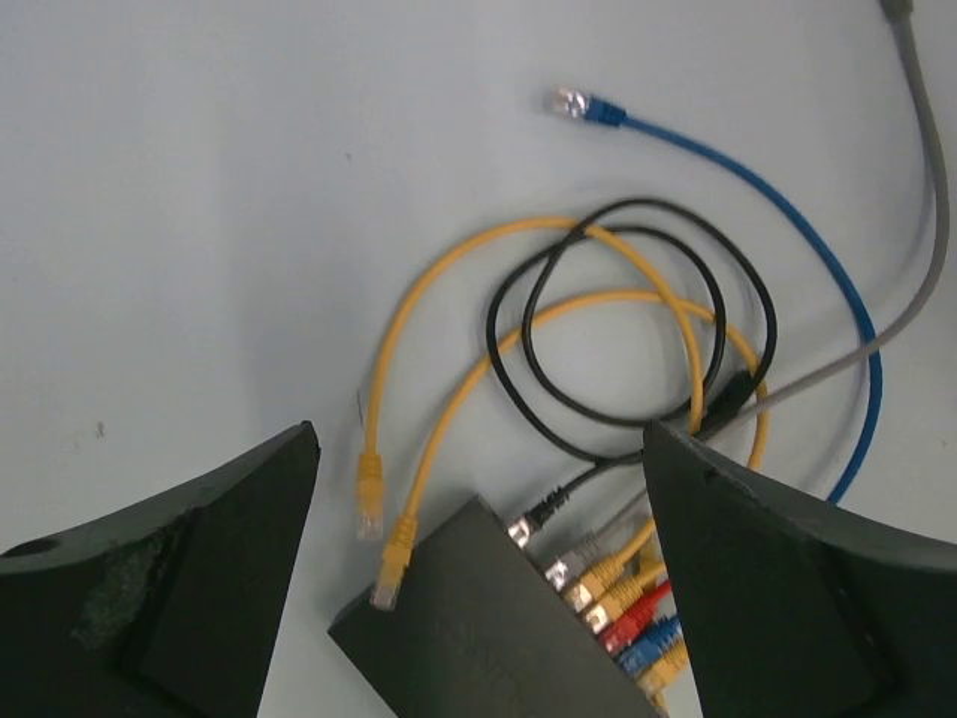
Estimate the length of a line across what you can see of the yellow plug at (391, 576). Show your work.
Physical size ≈ 4.4 cm
Endpoints: (382, 610), (408, 514)
Apparent size = sqrt((408 - 382)^2 + (610 - 514)^2) = 99 px
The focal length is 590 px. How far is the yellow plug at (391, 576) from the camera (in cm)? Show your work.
Depth = focal length * physical size / apparent size = 590 * 4.4 / 99 = 26.2 cm
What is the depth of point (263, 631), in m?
0.11
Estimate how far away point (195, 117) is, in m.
0.32
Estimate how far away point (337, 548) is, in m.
0.31
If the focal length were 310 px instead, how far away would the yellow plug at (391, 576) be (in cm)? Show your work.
Depth = focal length * physical size / apparent size = 310 * 4.4 / 99 = 13.8 cm
